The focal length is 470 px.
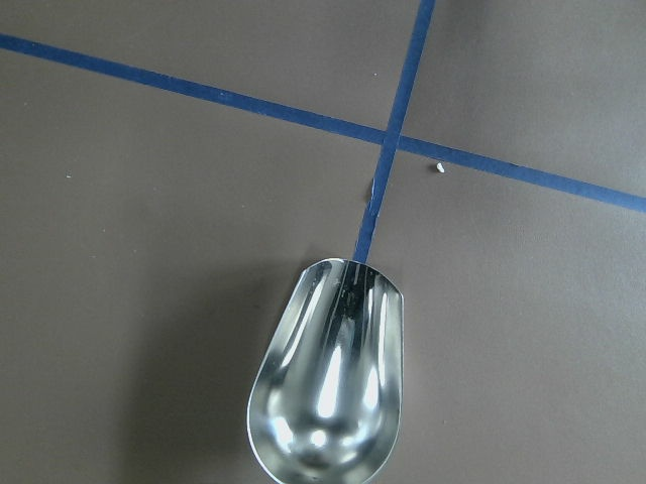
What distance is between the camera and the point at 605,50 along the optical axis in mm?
331

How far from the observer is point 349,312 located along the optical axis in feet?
1.05

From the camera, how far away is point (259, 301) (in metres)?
0.34

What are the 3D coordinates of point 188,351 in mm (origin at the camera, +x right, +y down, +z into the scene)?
(-98, 80, 336)

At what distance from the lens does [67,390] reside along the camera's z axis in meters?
0.34

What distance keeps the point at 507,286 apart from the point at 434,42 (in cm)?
18.2

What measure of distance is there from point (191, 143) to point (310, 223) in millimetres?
101

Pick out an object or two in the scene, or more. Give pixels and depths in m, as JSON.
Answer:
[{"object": "metal scoop", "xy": [329, 393], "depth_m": 0.311}]

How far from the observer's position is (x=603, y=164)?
0.33m

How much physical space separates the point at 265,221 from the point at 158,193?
78 millimetres

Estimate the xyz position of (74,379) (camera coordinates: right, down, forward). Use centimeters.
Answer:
(-18.0, 10.0, 33.5)

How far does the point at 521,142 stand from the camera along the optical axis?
1.090ft

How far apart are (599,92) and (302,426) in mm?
312

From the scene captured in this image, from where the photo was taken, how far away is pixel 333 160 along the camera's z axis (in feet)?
1.09

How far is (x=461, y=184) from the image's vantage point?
1.093ft
